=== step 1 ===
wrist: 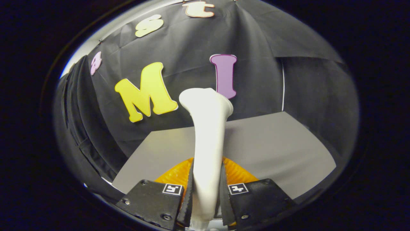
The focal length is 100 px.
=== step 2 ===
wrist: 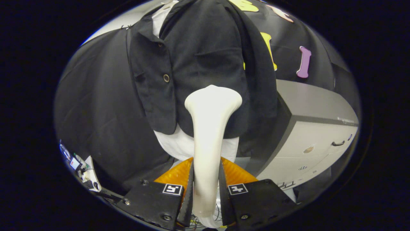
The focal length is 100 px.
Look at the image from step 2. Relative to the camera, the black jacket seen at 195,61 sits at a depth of 198 mm.
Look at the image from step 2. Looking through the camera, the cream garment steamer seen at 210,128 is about 132 mm away.
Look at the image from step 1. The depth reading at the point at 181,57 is 410 mm.
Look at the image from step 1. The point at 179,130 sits 345 mm from the camera.
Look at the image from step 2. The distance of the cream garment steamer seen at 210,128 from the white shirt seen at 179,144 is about 254 mm.
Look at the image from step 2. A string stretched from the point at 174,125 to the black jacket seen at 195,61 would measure 210 mm.
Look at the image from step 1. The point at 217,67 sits 438 mm from the camera.
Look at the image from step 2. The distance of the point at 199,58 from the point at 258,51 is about 139 mm.
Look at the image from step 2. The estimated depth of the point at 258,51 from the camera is 165 mm.
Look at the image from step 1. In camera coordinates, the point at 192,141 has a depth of 275 mm.
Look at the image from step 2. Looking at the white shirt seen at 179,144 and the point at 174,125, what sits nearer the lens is the point at 174,125.
